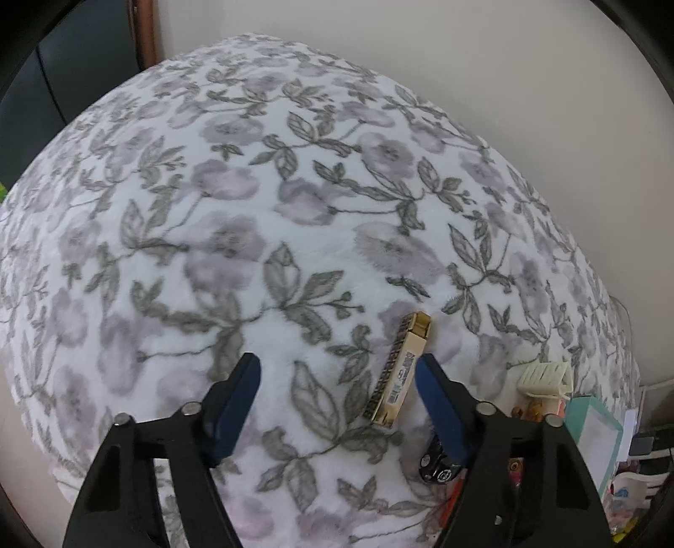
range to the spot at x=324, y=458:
148 mm
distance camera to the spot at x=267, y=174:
210 mm
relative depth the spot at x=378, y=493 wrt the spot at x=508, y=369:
-48 mm
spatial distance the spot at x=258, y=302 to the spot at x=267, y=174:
118 mm
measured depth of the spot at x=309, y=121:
245 mm
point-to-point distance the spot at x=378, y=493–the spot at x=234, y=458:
105 mm
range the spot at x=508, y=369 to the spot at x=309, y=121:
326 mm
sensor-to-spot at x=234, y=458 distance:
136 mm
